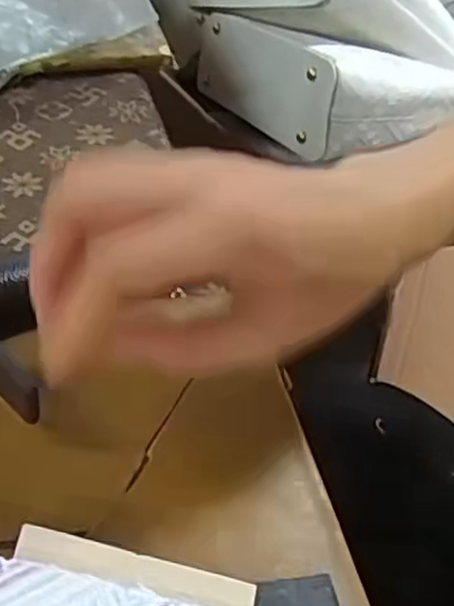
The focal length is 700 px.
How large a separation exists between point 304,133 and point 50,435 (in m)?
0.449

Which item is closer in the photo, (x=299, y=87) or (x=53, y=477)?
(x=53, y=477)

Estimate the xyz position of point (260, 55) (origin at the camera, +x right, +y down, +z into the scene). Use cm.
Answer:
(3.1, -24.1, 70.3)

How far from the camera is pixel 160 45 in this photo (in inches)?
19.42

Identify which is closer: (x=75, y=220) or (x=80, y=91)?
(x=75, y=220)

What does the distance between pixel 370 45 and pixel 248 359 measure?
0.498 metres

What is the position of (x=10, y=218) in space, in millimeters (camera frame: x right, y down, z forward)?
(-119, -46, 375)

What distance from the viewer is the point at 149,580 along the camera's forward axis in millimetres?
230

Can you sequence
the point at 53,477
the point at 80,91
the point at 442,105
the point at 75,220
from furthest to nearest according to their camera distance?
1. the point at 442,105
2. the point at 80,91
3. the point at 53,477
4. the point at 75,220

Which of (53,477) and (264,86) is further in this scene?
(264,86)

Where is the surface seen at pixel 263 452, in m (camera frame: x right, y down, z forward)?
(0.014, 0.061, 0.288)

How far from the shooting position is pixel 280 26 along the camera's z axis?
69.2 centimetres

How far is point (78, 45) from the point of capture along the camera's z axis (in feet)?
1.525

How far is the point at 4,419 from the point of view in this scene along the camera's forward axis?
269 mm

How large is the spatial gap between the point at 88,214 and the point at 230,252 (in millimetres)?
48

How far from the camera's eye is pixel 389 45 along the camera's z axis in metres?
0.663

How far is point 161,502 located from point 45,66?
318 millimetres

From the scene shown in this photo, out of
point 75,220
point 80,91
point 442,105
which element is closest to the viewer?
point 75,220

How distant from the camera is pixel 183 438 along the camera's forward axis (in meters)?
0.285

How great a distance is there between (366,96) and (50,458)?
45.6 cm

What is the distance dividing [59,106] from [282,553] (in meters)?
0.314

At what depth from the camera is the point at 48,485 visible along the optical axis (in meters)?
0.260

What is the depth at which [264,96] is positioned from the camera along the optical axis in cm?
69.6
